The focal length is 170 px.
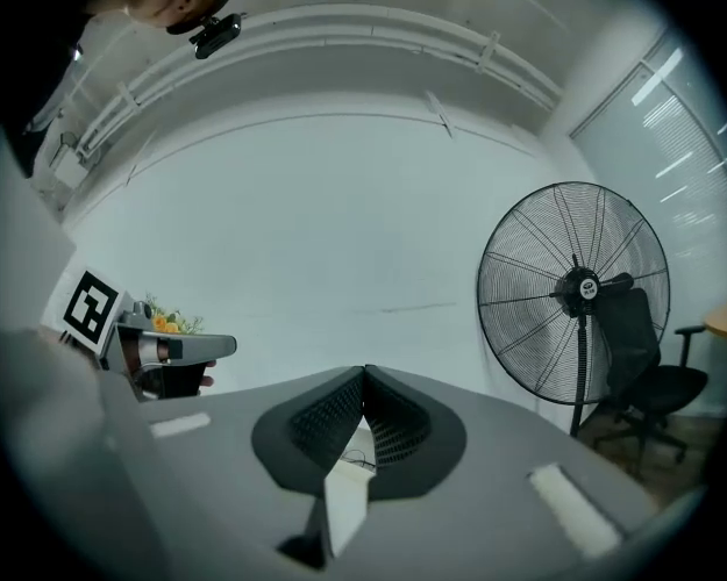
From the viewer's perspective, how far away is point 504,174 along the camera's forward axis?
0.74 meters

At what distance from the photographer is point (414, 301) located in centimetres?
57.8

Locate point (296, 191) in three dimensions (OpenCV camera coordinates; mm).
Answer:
(-274, -401, 627)

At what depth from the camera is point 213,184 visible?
61.3 cm

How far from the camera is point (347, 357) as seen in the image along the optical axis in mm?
535

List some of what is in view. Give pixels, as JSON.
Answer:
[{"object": "case", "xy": [357, 453]}]

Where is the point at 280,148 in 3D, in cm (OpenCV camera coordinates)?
(-40.8, -69.5, 66.8)

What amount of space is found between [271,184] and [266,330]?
1.954 ft

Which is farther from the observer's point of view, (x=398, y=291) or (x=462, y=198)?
(x=462, y=198)

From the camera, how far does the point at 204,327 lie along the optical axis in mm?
514

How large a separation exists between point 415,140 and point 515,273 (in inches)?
32.11

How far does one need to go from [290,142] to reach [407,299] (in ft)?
3.05

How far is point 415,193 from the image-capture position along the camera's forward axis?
0.66 m

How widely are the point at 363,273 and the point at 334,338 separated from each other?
23.2 centimetres

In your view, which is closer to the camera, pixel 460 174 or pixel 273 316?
pixel 273 316

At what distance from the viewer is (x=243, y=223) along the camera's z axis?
589mm

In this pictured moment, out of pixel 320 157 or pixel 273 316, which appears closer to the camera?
pixel 273 316

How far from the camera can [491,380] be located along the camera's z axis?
0.54 meters
